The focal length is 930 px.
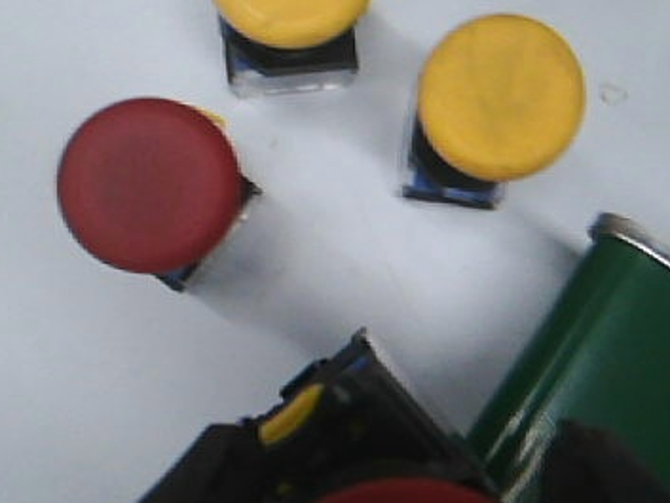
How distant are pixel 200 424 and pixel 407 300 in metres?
0.071

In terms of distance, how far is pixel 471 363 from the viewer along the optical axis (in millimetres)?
281

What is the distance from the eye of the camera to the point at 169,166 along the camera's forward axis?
0.205m

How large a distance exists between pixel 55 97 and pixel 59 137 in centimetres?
1.2

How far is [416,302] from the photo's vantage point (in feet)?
0.922

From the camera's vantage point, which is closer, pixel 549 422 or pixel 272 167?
pixel 549 422

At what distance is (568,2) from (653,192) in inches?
2.56

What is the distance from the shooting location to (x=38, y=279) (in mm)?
275

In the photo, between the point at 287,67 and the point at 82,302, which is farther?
the point at 82,302

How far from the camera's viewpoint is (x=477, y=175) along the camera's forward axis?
0.691 ft

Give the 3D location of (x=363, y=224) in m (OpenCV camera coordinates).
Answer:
(0.009, -0.008, 0.282)

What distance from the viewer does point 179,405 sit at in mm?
276

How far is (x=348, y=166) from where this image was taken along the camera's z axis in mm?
283

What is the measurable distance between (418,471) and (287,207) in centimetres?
15.8

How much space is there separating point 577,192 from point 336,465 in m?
0.164

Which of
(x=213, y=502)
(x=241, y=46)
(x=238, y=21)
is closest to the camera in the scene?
(x=213, y=502)

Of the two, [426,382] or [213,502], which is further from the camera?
[426,382]

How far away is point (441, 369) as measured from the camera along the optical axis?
28.0cm

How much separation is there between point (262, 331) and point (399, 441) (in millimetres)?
138

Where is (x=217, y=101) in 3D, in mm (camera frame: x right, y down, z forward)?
(-35, -44, 281)

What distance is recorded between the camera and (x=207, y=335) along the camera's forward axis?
10.92 inches

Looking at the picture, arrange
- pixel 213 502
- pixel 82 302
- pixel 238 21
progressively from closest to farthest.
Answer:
pixel 213 502 → pixel 238 21 → pixel 82 302

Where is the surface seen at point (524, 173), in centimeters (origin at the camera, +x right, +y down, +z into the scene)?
(4.3, -1.8, 21.0)
